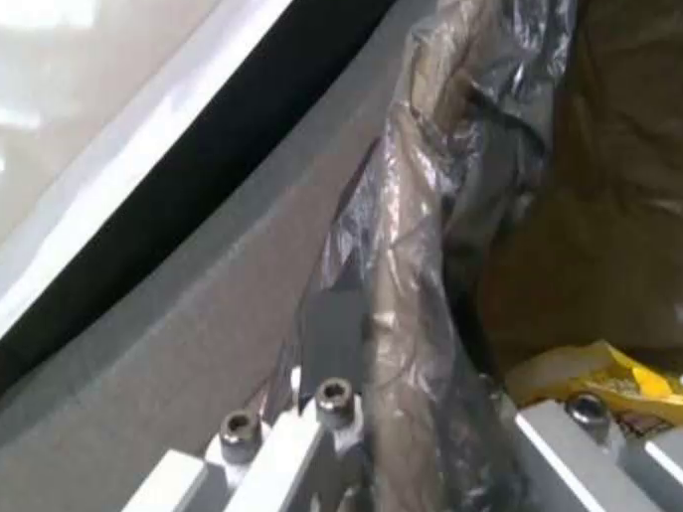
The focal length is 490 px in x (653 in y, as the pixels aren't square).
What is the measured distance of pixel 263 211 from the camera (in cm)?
41.3

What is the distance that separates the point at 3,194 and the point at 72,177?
0.035 m

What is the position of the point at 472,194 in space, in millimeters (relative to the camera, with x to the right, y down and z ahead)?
(36, -12, 132)

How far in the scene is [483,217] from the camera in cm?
13.6

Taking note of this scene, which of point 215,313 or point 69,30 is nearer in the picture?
point 69,30

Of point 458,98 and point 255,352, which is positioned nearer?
point 458,98

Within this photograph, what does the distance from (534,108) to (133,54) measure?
0.224m

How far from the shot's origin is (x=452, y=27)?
0.129 meters

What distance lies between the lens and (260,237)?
0.414 m

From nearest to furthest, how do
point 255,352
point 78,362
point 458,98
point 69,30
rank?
1. point 458,98
2. point 69,30
3. point 78,362
4. point 255,352

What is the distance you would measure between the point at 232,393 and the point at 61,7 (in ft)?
0.988

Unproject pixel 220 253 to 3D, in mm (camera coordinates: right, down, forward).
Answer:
(-99, -2, 397)

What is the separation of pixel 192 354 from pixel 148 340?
4.5 cm

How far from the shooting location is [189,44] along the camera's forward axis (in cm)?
29.0

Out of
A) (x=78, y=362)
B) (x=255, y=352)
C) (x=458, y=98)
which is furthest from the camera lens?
(x=255, y=352)

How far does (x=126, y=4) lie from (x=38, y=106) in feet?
0.199

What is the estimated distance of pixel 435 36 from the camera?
0.129 metres

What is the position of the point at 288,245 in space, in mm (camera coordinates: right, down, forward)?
(-48, -7, 442)

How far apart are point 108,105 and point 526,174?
0.762ft

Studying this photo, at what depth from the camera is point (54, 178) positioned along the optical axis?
270 mm

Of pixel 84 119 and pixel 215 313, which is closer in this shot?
pixel 84 119

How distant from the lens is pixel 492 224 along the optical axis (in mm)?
139

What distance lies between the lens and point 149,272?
378mm
